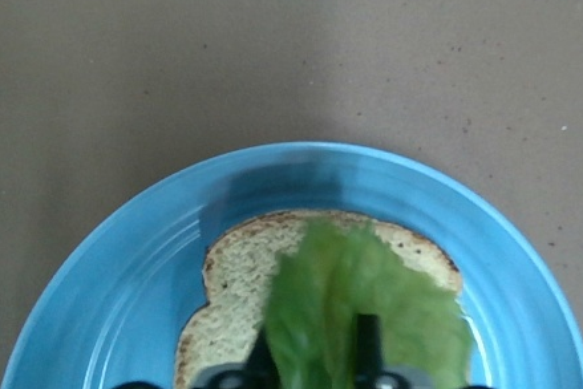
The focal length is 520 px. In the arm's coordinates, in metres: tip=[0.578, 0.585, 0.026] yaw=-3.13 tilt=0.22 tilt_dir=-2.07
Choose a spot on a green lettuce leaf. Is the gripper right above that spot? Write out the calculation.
Green lettuce leaf: pixel (356, 292)
Spot straight below the gripper: (325, 347)
Error right in the picture: about 0.009 m
Error up in the picture: about 0.019 m
Picture right, in the arm's axes = (cos(yaw), sin(yaw)) = (cos(-3.13), sin(-3.13)) = (-1.000, -0.012)
Picture up, in the arm's axes = (-sin(yaw), cos(yaw)) = (0.012, -1.000)
Move = error right * picture right + error up * picture up = 0.009 * (-1.000, -0.012) + 0.019 * (0.012, -1.000) = (-0.009, -0.019) m
Target = tip + move = (0.578, 0.585) + (-0.009, -0.019) = (0.569, 0.566) m
Distance to move = sqrt((-0.009)^2 + (-0.019)^2) = 0.021 m
Lined up (within 0.02 m)? 0.021 >= 0.02, so no
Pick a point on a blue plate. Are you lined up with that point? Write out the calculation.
Blue plate: pixel (105, 292)
Spot straight below the gripper: (325, 347)
Error right in the picture: about -0.072 m
Error up in the picture: about 0.017 m
Picture right, in the arm's axes = (cos(yaw), sin(yaw)) = (cos(-3.13), sin(-3.13)) = (-1.000, -0.012)
Picture up, in the arm's axes = (-sin(yaw), cos(yaw)) = (0.012, -1.000)
Move = error right * picture right + error up * picture up = -0.072 * (-1.000, -0.012) + 0.017 * (0.012, -1.000) = (0.072, -0.016) m
Target = tip + move = (0.578, 0.585) + (0.072, -0.016) = (0.650, 0.569) m
Distance to move = sqrt(0.072^2 + (-0.016)^2) = 0.074 m
Lined up (within 0.02 m)? 0.074 >= 0.02, so no
